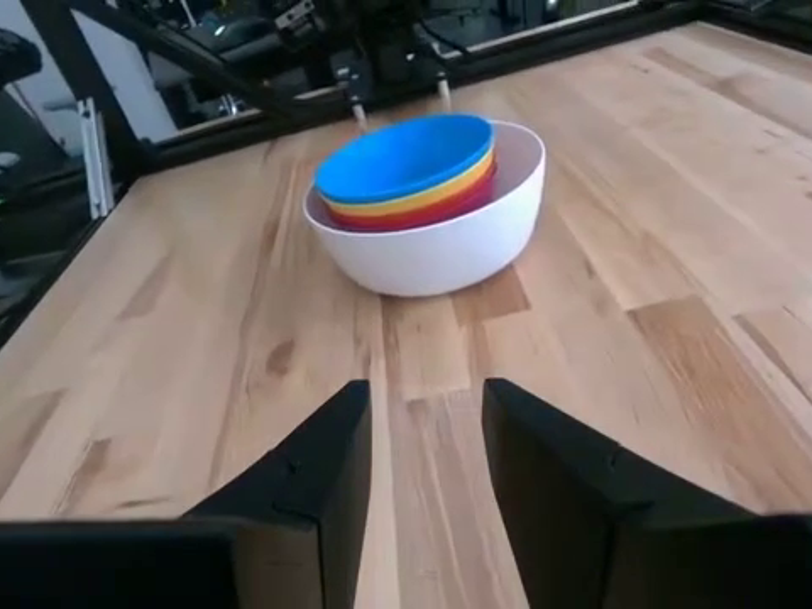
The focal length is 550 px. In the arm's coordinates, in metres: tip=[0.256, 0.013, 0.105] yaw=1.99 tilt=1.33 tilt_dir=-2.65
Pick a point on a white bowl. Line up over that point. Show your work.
White bowl: at (442, 237)
Spot straight below the gripper: below the picture
Offset right in the picture ≈ 0.004 m
Offset up in the picture ≈ 0.193 m
Picture right, in the arm's axes = (cos(yaw), sin(yaw)) = (cos(1.99), sin(1.99)) = (-0.407, 0.913)
Picture up, in the arm's axes = (-sin(yaw), cos(yaw)) = (-0.913, -0.407)
Move = offset right × picture right + offset up × picture up = 0.004 × (-0.407, 0.913) + 0.193 × (-0.913, -0.407) = (-0.178, -0.075) m
Target = tip + move = (0.256, 0.013) + (-0.178, -0.075) = (0.078, -0.062) m
Distance to move = √((-0.178)² + (-0.075)²) = 0.193 m
Lined up to begin with (within 0.02 m)? 0.193 ≥ 0.02, so no
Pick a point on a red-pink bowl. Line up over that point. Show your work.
Red-pink bowl: at (391, 222)
Spot straight below the gripper: below the picture
Offset right in the picture ≈ -0.025 m
Offset up in the picture ≈ 0.220 m
Picture right, in the arm's axes = (cos(yaw), sin(yaw)) = (cos(1.99), sin(1.99)) = (-0.407, 0.913)
Picture up, in the arm's axes = (-sin(yaw), cos(yaw)) = (-0.913, -0.407)
Move = offset right × picture right + offset up × picture up = -0.025 × (-0.407, 0.913) + 0.220 × (-0.913, -0.407) = (-0.191, -0.112) m
Target = tip + move = (0.256, 0.013) + (-0.191, -0.112) = (0.065, -0.099) m
Distance to move = √((-0.191)² + (-0.112)²) = 0.221 m
Lined up to begin with (within 0.02 m)? 0.221 ≥ 0.02, so no
